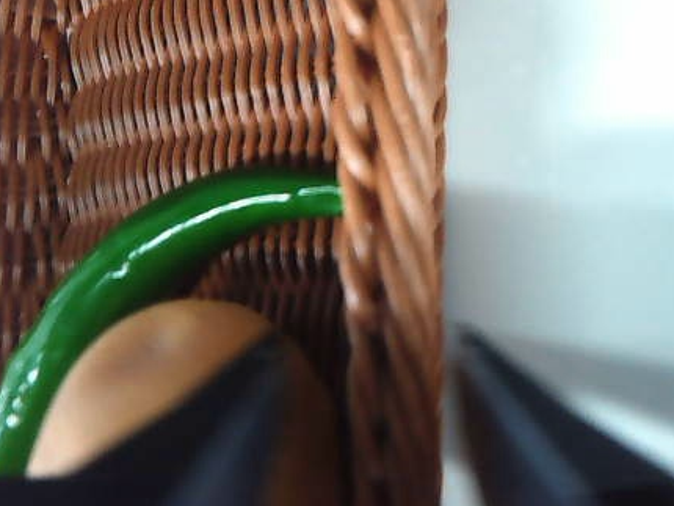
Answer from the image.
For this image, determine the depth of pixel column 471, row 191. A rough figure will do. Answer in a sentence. Measured from the camera, pixel column 471, row 191 is 165 millimetres away.
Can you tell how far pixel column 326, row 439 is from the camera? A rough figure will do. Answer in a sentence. Measured from the camera, pixel column 326, row 439 is 124 millimetres away.
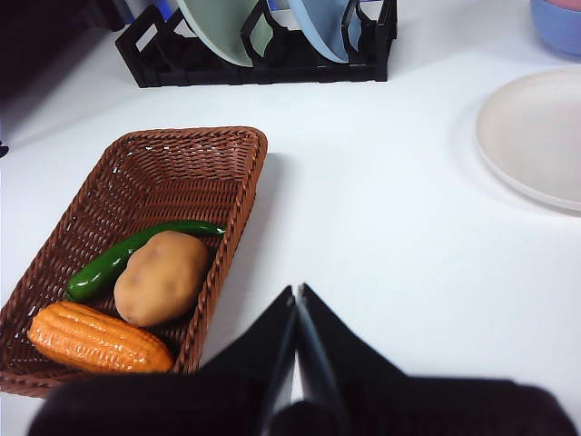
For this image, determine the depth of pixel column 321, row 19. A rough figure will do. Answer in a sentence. Measured from the camera, pixel column 321, row 19 is 529 millimetres away.
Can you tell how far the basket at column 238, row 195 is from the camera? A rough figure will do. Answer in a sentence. Measured from the camera, the basket at column 238, row 195 is 379 millimetres away.
